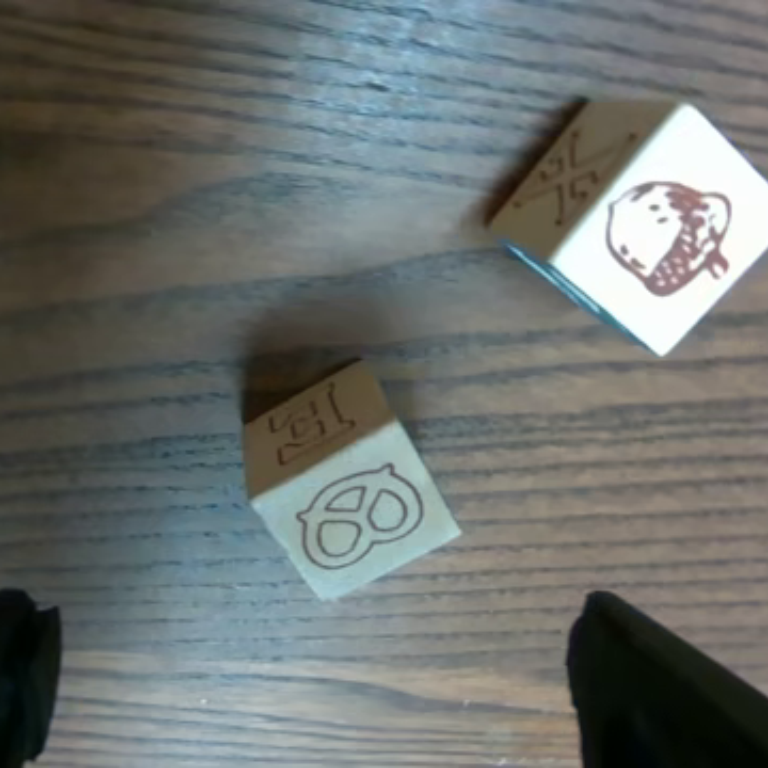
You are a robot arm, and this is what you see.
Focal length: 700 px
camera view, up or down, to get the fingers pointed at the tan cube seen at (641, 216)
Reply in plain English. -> It has to go up to point at the tan cube seen at (641, 216).
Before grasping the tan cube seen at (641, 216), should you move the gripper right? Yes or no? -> Yes
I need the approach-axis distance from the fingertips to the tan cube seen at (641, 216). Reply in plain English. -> That'd be 0.039m.
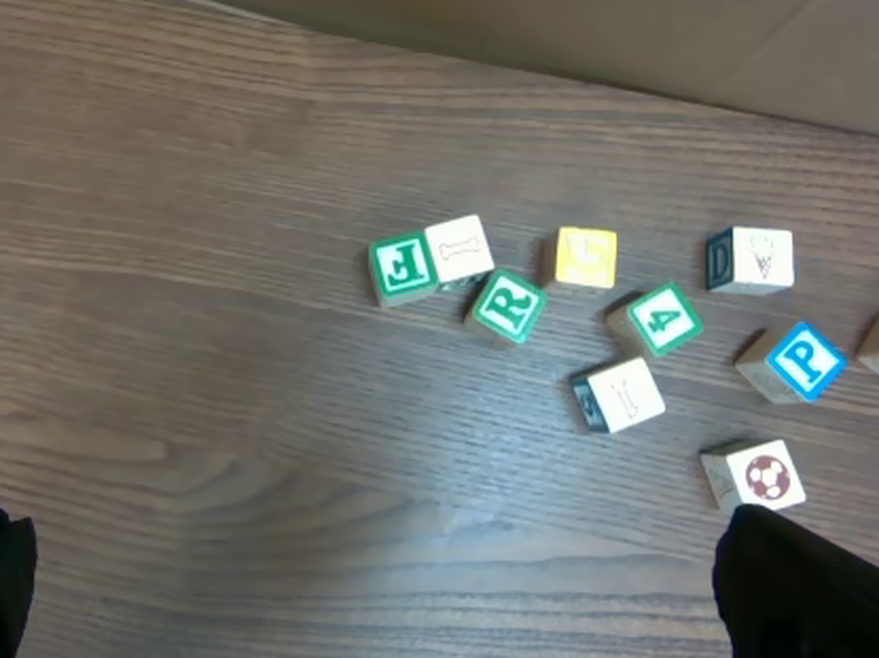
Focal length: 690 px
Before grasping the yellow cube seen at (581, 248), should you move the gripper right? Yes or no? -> Yes
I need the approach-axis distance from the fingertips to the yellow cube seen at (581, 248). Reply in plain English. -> That'd be 0.261m.
